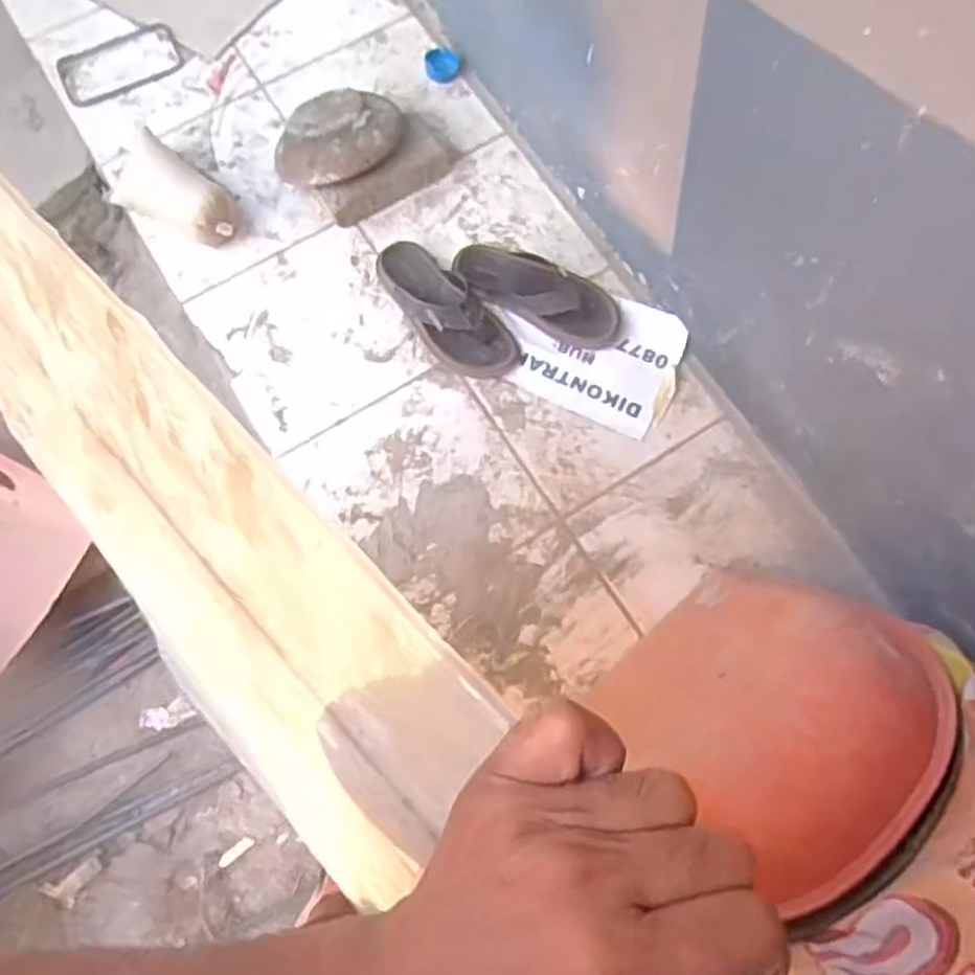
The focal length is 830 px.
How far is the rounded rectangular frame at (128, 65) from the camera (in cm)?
145.4
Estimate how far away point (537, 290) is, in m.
1.247
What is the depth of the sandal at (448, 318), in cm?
126.1
